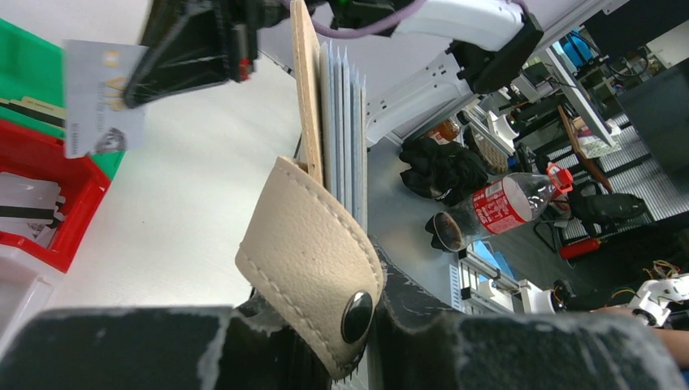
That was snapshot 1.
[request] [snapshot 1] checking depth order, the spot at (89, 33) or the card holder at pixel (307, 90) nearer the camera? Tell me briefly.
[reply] It's the card holder at pixel (307, 90).
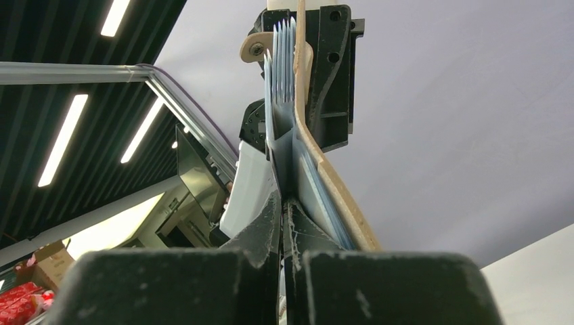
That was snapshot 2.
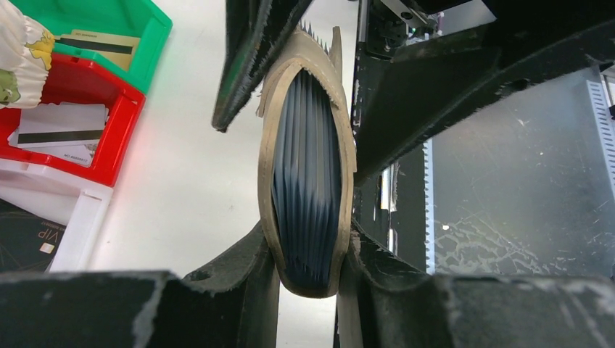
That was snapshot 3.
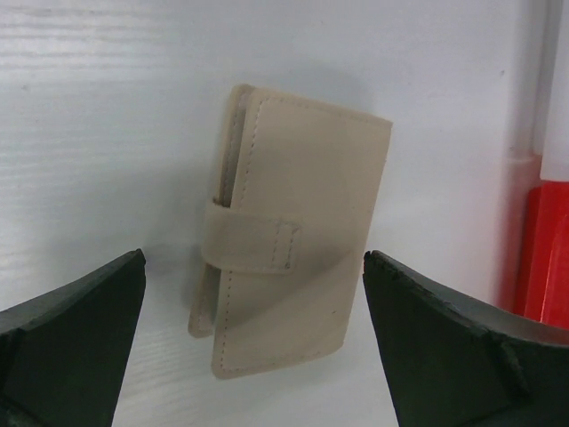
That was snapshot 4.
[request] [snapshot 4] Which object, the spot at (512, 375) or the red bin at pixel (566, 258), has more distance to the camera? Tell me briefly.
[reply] The red bin at pixel (566, 258) is further away.
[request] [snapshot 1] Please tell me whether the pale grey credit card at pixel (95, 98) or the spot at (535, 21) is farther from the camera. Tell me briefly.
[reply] The spot at (535, 21), by depth.
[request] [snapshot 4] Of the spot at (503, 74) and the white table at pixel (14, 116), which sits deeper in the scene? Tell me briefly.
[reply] It's the spot at (503, 74).
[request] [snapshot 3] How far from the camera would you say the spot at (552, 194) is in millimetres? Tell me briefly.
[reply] The depth is 498 mm.
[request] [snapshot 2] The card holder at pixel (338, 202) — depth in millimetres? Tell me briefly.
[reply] Roughly 101 mm.
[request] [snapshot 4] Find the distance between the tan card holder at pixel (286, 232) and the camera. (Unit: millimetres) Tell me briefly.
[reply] About 139 mm from the camera.
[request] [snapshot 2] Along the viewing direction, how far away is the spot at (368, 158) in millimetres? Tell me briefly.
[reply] The depth is 671 mm.
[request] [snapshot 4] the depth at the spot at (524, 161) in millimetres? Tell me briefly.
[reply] Roughly 232 mm.
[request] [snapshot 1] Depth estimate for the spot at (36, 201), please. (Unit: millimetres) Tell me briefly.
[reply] Roughly 389 mm.
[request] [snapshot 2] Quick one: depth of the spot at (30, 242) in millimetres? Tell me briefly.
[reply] Its depth is about 3357 mm.
